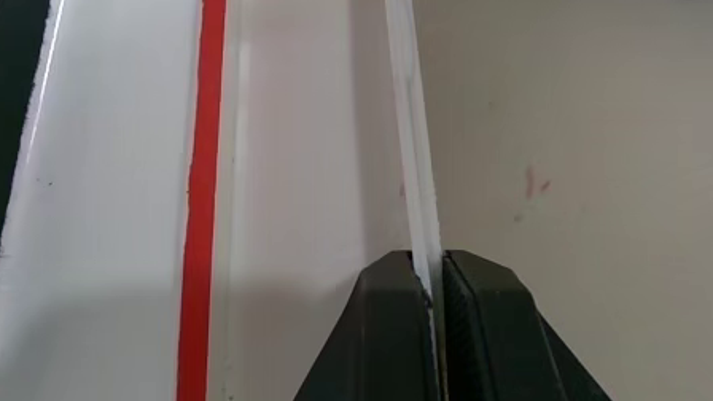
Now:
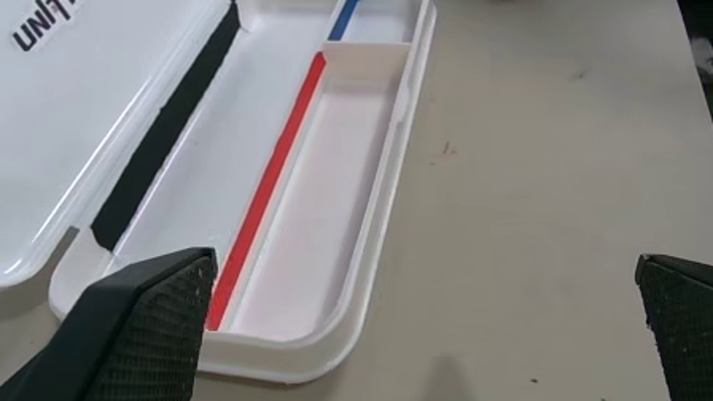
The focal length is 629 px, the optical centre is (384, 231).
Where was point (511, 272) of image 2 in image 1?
out of view
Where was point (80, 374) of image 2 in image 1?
on the gripper
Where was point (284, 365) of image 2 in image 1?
out of view
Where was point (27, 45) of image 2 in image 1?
out of view
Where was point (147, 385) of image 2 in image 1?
on the gripper
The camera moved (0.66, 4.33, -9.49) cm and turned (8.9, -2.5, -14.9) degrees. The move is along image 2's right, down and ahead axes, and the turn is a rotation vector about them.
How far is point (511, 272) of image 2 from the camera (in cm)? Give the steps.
Match in image 1: out of view, so can't triangulate
Estimated depth ≈ 18.2 cm
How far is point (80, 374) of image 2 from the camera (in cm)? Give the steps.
Match in image 1: it moves with the camera, so can't triangulate
Estimated depth ≈ 6.3 cm
